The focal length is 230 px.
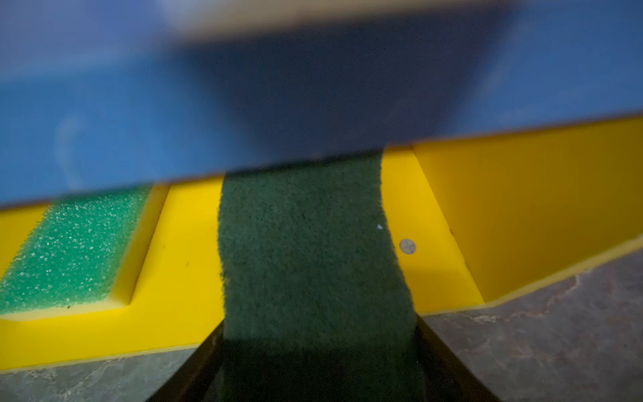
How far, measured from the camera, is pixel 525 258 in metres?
0.09

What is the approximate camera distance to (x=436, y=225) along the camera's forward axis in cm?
14.8

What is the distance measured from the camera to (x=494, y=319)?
0.13 metres

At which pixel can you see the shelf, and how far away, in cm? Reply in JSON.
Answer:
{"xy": [522, 209], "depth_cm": 9.2}

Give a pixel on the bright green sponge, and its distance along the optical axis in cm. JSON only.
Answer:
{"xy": [76, 251], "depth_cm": 13.8}

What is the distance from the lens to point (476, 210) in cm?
12.0

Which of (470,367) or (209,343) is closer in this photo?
(209,343)

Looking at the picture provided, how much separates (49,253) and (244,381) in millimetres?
164

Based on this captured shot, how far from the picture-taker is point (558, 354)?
0.384 feet

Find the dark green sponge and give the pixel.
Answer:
[305, 243]

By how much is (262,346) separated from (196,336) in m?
0.09

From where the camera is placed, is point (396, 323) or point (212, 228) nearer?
point (396, 323)

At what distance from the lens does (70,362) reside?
129 mm

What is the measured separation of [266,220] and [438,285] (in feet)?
0.36

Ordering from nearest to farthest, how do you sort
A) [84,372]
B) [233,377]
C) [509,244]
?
1. [233,377]
2. [509,244]
3. [84,372]

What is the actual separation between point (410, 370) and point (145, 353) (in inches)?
5.80

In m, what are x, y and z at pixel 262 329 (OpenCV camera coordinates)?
(-0.016, 0.037, 0.066)

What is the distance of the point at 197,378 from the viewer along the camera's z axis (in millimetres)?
63

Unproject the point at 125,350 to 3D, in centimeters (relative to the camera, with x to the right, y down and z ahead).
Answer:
(-10.6, 8.1, 12.5)

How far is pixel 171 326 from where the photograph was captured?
0.13 meters
